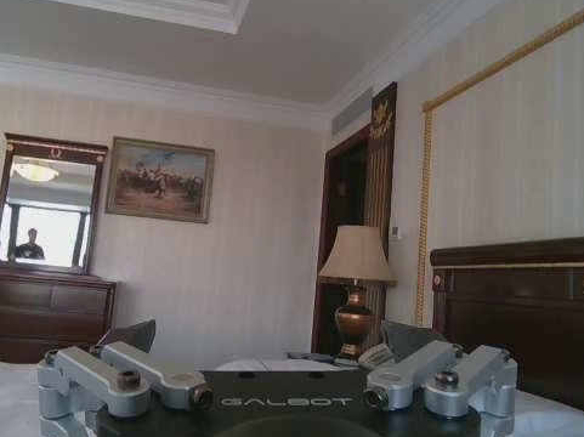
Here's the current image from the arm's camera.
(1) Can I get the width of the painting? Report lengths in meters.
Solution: 0.78
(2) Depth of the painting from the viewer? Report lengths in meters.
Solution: 3.76
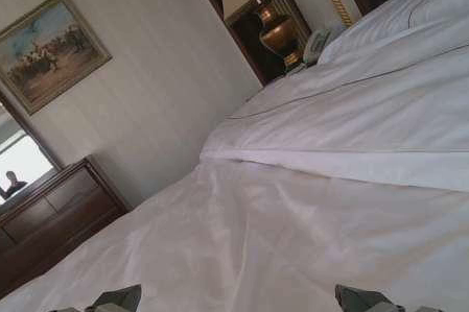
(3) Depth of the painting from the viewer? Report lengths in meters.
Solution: 3.18
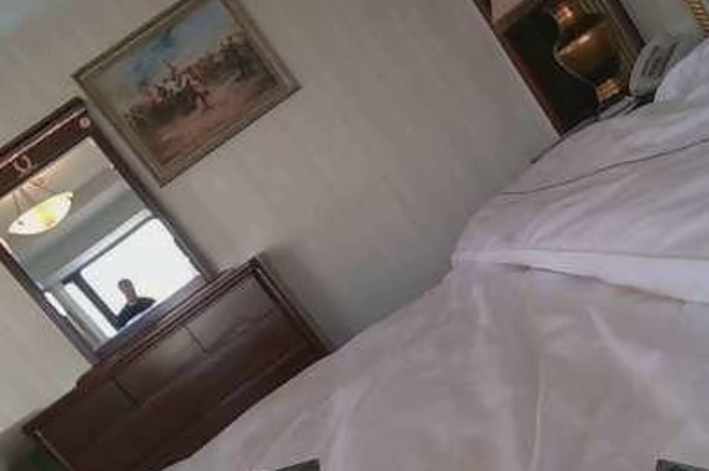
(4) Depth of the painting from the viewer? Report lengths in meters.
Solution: 3.26
